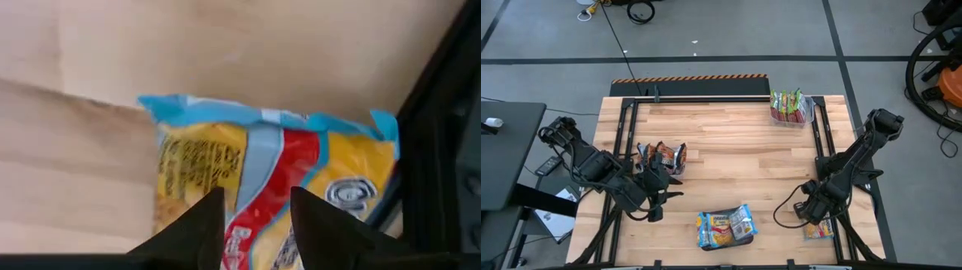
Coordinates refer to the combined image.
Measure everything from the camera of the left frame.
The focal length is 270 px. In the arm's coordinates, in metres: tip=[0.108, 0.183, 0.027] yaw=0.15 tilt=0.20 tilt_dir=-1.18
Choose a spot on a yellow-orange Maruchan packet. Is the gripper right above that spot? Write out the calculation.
Yellow-orange Maruchan packet: at (221, 157)
Where the gripper would land: (260, 187)
Offset right in the picture ≈ -0.015 m
Offset up in the picture ≈ 0.014 m
Picture right, in the arm's axes = (cos(yaw), sin(yaw)) = (cos(0.15), sin(0.15)) = (0.989, 0.149)
Picture up, in the arm's axes = (-sin(yaw), cos(yaw)) = (-0.149, 0.989)
Move = offset right × picture right + offset up × picture up = -0.015 × (0.989, 0.149) + 0.014 × (-0.149, 0.989) = (-0.017, 0.012) m
Target = tip + move = (0.108, 0.183) + (-0.017, 0.012) = (0.091, 0.195) m
Length of the move = √((-0.017)² + 0.012²) = 0.021 m
Lined up (within 0.02 m)? 0.021 ≥ 0.02, so no
